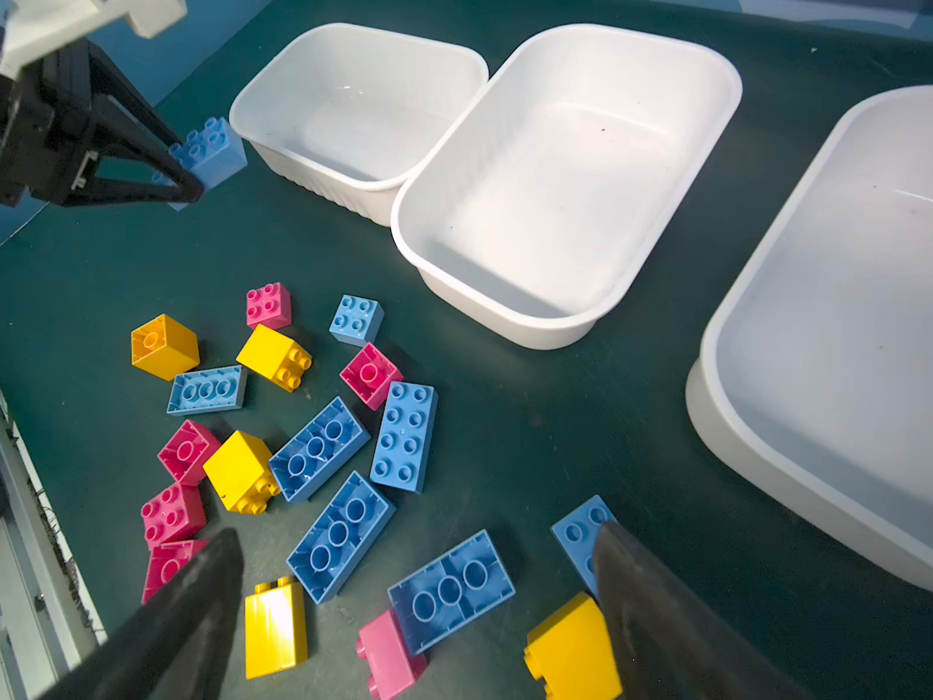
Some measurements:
With respect to the gripper's fingertips, which is farther: the small blue brick at column 330, row 438 or the pink lego at column 396, row 669? Answer: small blue brick
Is the yellow brick at column 272, row 356 horizontally offset to the right of the gripper? Answer: no
Moving the pink lego at column 396, row 669 toward the yellow brick at column 272, row 356: up or down, as seen in the picture? Answer: up
versus the yellow brick at column 272, row 356, is the pink lego at column 396, row 669 farther or closer in camera depth? Answer: closer
